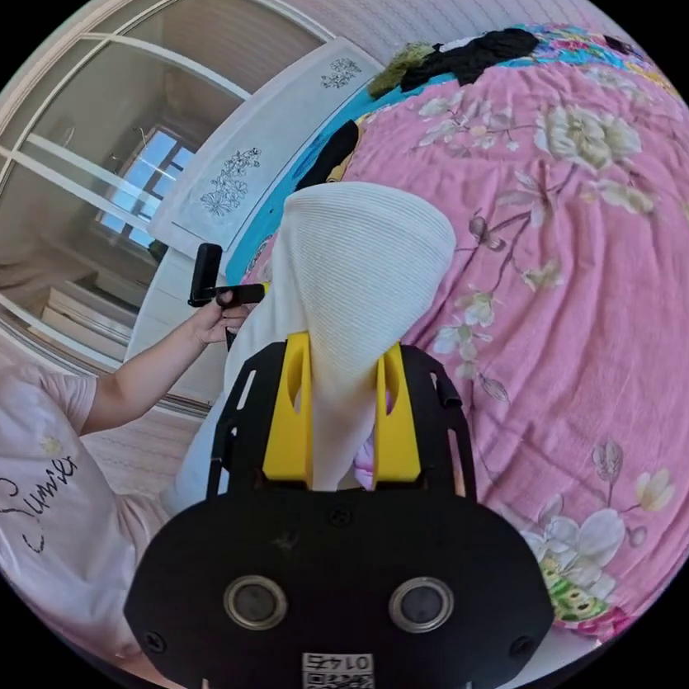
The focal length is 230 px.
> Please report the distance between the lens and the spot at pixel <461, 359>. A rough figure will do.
14 centimetres
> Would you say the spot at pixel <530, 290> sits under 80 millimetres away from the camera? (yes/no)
No
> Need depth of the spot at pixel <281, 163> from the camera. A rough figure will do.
84 centimetres
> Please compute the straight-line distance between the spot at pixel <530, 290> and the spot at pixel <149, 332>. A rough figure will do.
139 centimetres
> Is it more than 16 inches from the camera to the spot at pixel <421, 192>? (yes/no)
No
